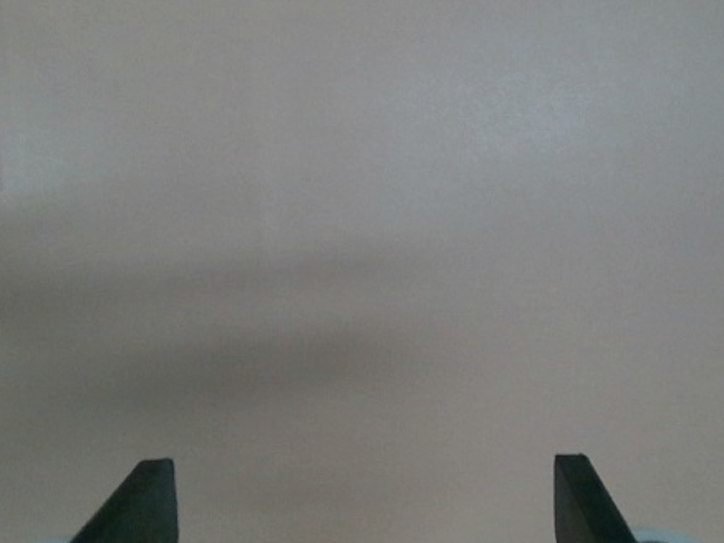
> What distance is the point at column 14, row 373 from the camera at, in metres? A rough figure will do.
0.66 m.
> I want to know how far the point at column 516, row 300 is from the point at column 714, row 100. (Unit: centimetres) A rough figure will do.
26 cm.
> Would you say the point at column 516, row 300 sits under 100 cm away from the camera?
Yes.
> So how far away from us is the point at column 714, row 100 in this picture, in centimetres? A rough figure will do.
56 cm.
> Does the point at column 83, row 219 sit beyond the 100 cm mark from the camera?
No.
